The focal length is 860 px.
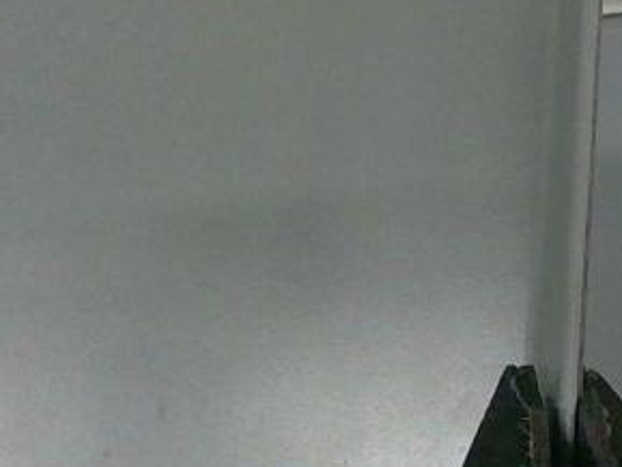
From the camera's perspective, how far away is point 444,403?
106mm

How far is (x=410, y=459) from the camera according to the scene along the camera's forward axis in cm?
10.6

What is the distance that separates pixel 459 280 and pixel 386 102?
0.096ft

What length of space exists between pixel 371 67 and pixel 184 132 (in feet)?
0.10

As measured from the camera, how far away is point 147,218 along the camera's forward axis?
5.34 inches

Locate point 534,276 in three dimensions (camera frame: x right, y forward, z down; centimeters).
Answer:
(2.8, 10.5, 0.5)

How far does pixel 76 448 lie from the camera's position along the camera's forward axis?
0.13m

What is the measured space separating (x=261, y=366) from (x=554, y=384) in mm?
45

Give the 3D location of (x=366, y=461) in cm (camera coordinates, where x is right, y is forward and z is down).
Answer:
(0.7, 10.9, 2.8)

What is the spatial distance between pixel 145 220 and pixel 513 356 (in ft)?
0.20

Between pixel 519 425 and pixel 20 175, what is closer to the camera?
pixel 519 425

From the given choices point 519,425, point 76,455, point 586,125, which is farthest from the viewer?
point 76,455

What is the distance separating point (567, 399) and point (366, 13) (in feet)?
0.22

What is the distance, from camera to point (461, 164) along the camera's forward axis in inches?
4.49

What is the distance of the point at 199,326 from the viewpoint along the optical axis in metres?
0.13

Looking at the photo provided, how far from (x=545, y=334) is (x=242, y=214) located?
5.0 centimetres

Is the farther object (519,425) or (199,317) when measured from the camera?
(199,317)

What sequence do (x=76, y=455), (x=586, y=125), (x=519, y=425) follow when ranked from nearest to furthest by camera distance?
(x=519, y=425) < (x=586, y=125) < (x=76, y=455)

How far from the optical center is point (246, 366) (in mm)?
121

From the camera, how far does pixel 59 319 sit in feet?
0.45

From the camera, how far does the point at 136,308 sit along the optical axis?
13.2 centimetres

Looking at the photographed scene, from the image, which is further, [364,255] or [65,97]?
[65,97]

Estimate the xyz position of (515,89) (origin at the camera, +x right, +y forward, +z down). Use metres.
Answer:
(0.027, 0.113, -0.020)
